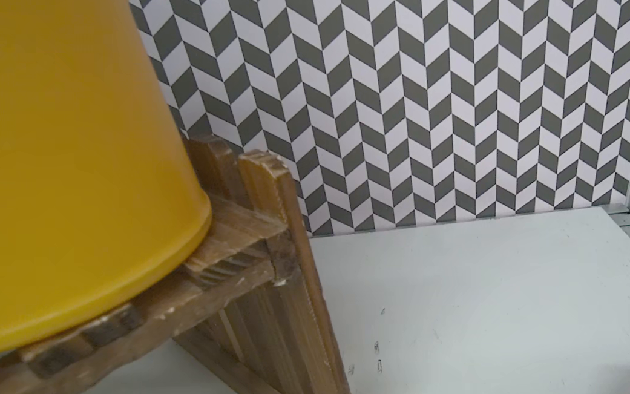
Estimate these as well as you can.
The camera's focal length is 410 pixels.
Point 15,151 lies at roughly 0.112 m from the camera.
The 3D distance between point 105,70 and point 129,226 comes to 0.036 m.
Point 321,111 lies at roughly 0.449 m from the camera.
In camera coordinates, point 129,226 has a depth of 0.126 m.
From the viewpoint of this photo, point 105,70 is 0.123 m away.
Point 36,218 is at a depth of 0.115 m.
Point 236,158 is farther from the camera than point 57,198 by 0.043 m.
